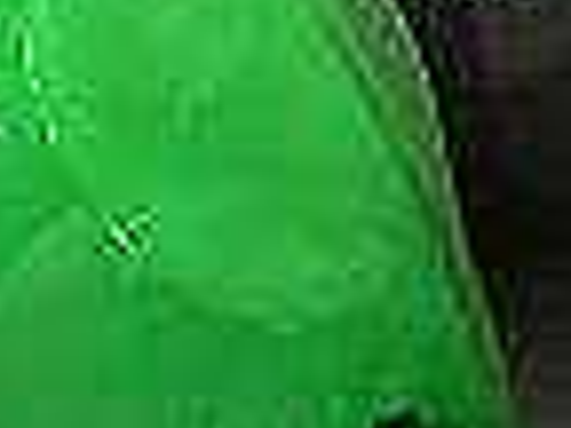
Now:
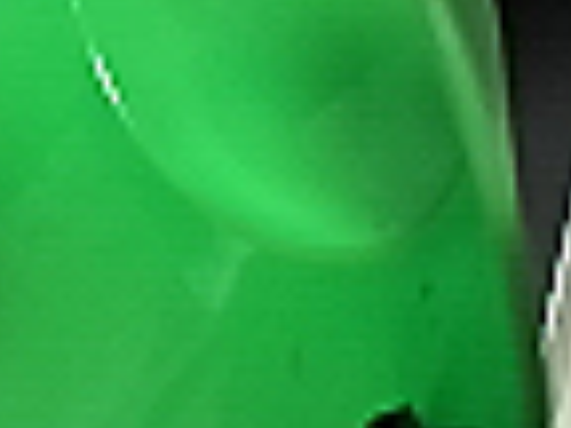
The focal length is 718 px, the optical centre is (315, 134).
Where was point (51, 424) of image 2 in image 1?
out of view
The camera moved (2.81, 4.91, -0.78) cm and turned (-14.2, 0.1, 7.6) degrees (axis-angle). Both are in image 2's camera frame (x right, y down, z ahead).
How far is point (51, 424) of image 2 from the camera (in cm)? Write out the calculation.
Match in image 1: out of view, so can't triangulate
Depth ≈ 19.6 cm
